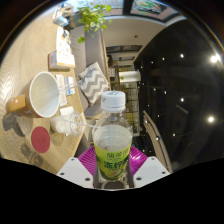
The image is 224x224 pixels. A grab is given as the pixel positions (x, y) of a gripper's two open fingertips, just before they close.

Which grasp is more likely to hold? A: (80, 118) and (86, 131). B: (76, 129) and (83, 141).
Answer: A

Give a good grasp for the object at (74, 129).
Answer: [[82, 121], [83, 129]]

